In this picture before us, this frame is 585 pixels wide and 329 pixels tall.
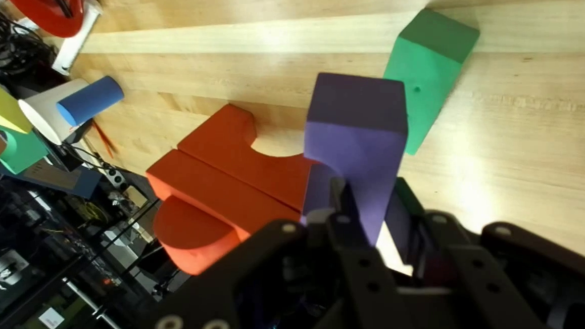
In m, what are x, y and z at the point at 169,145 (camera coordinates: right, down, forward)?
(-0.179, -0.027, 0.547)

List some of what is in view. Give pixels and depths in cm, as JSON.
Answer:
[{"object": "purple block", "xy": [356, 131], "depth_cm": 13.7}, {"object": "green block", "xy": [427, 76], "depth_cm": 19.7}]

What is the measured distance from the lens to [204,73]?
1.234 ft

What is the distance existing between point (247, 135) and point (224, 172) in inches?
2.66

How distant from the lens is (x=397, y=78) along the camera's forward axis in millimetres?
208

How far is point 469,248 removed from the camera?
101 mm

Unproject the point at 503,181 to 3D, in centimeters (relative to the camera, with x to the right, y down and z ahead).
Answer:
(14.6, 1.2, 25.2)

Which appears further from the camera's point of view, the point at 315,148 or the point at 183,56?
the point at 183,56

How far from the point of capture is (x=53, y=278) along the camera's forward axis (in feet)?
13.607

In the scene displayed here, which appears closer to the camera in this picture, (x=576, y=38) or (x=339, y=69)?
(x=576, y=38)

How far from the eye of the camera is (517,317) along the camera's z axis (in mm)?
74

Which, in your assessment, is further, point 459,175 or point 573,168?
point 459,175

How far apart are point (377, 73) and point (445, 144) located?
7.1 cm

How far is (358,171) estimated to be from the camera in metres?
0.148

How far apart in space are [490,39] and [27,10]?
1.774 feet

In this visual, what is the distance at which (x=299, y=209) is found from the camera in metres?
0.286

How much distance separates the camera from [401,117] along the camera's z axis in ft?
0.458

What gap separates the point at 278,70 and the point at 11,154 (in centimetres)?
66.7
